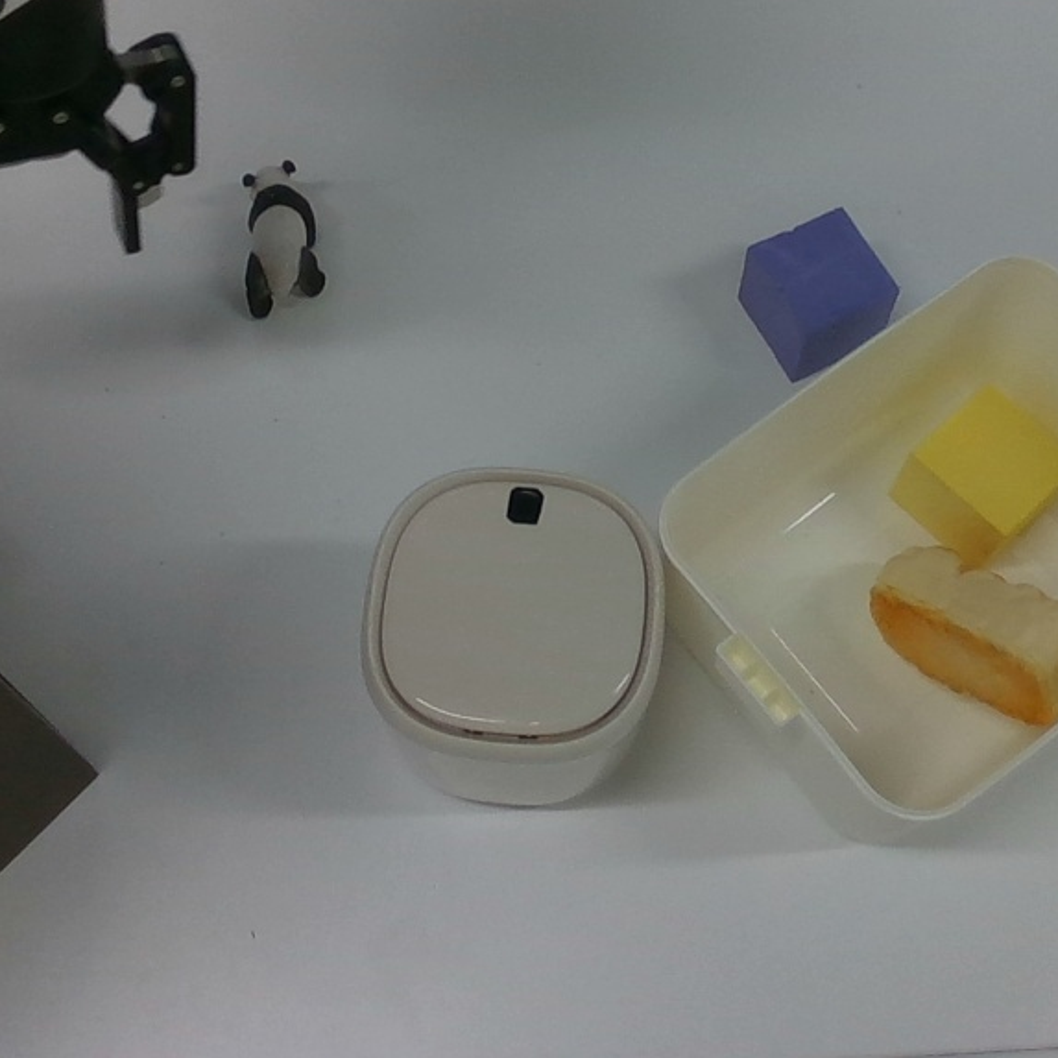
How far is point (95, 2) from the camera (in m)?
0.64
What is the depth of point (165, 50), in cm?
69.5
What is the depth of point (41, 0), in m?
0.61
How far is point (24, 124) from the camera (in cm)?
67.6
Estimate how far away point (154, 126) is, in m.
0.73
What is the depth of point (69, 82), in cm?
64.0
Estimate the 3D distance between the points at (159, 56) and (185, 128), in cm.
3.4
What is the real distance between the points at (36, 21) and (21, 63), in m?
0.02
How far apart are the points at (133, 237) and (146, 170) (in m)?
0.04
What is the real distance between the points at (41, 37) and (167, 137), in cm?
10.1
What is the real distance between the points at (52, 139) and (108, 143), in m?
0.02
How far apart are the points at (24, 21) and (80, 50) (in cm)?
3.0
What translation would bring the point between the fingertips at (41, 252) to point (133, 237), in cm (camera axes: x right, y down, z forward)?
4.1, -0.7, 0.2
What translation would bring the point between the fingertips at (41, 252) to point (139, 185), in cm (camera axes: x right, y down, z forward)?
5.0, -2.8, -2.1
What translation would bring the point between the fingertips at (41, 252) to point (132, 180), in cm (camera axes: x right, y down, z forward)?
4.8, -2.9, -2.5
